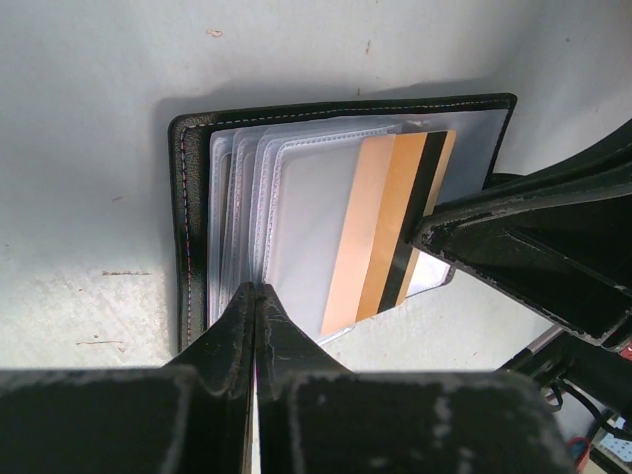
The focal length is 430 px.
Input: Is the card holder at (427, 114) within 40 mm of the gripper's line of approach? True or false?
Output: false
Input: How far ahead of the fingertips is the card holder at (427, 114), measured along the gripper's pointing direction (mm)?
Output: 64
